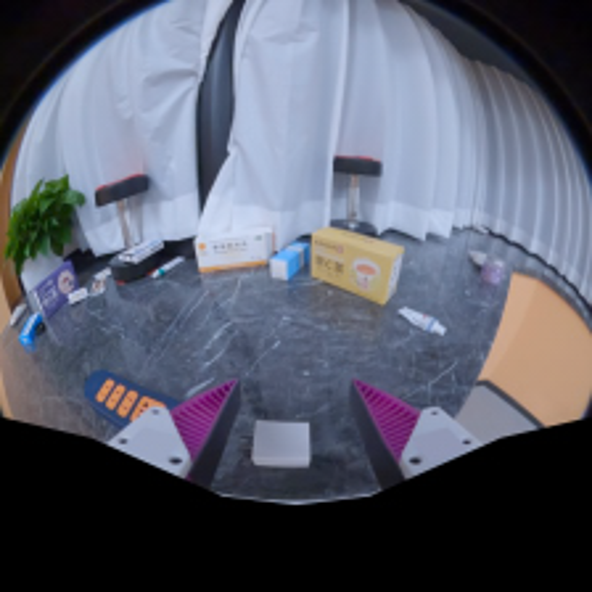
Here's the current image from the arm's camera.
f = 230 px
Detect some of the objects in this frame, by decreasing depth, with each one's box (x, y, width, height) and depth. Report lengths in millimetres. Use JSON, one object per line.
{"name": "white small box", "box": [196, 227, 79, 45], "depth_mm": 525}
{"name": "blue white box", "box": [270, 248, 31, 32], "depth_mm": 473}
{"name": "yellow tea box", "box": [312, 227, 92, 77], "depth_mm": 397}
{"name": "white tube", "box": [399, 307, 48, 29], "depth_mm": 355}
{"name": "white small box", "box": [251, 420, 58, 48], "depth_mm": 178}

